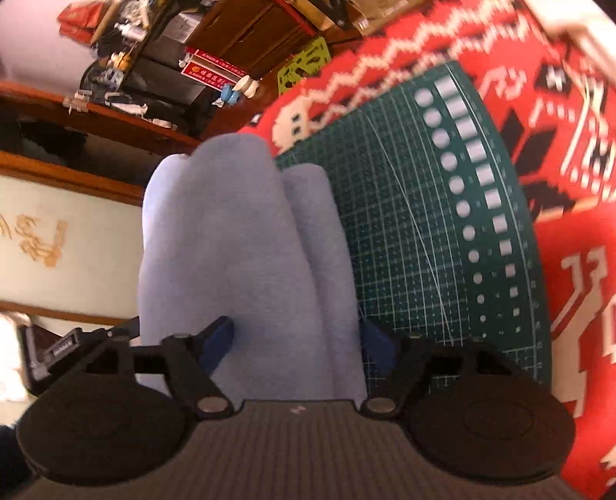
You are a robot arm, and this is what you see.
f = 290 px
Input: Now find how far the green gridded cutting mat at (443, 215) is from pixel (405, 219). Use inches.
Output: Approx. 1.2 in
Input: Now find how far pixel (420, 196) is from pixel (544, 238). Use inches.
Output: Approx. 3.9 in
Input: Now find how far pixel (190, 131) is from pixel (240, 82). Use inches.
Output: Approx. 25.6 in
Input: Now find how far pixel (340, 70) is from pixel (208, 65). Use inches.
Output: Approx. 57.4 in
